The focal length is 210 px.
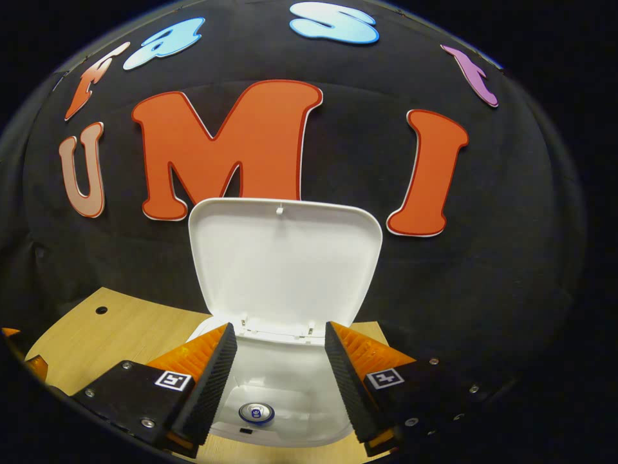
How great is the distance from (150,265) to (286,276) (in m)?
0.416

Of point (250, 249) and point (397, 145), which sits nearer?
point (250, 249)

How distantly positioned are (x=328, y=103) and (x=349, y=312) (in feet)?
1.096

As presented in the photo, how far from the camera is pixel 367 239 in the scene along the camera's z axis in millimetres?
175

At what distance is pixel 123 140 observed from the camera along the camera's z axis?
0.239 metres

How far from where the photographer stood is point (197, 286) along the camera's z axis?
42.4cm

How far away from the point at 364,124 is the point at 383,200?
155mm

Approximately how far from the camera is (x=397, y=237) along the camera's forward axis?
39.6cm

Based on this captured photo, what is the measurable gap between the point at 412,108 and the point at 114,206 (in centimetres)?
66.0

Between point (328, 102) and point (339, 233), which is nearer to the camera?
point (339, 233)

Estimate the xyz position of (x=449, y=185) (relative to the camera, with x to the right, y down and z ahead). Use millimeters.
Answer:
(290, -107, 337)

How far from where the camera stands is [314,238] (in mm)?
179

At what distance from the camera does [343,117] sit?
27.6cm

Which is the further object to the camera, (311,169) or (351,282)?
(311,169)

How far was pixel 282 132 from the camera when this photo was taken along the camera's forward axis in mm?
276

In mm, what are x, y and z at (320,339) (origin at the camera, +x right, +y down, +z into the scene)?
(21, 156, 231)

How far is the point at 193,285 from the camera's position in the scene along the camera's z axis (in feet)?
1.384
